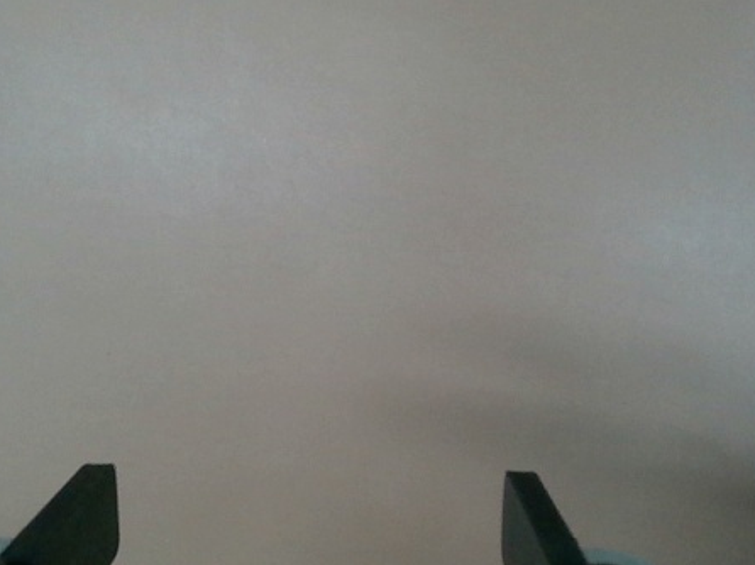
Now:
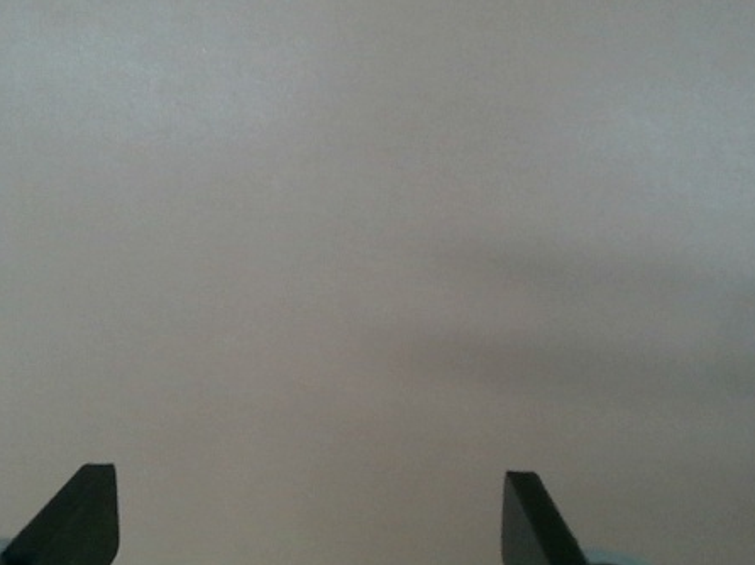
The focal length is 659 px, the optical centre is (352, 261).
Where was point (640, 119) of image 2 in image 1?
[676, 231]
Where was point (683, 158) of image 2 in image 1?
[717, 271]
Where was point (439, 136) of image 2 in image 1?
[481, 234]
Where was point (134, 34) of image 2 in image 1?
[201, 120]
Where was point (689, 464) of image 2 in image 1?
out of view
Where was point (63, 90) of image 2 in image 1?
[130, 166]
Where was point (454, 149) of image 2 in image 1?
[495, 248]
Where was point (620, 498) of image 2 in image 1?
out of view
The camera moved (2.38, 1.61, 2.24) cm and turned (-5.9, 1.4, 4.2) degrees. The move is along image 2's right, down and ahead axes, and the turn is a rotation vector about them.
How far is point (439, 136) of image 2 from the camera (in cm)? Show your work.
Same point in image 1: (481, 234)
Lens distortion: small
Corrected for the turn = (481, 234) rotated by (5.9, -1.4, -4.2) degrees = (461, 157)
Shift in x = 461 - 439 = 22 px
Pixels from centre = 461 - 352 = 109 px
Depth = (focal length * move right - pixels from centre * move ahead) / shift = (659 * 2.38 - 109 * 2.24) / 22 = (1568.42 - 244.16) / 22 = 1324.26 / 22 = 60.2 cm
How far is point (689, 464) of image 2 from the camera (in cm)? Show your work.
Same point in image 1: out of view, so can't triangulate
Estimated depth ~ 64.0 cm
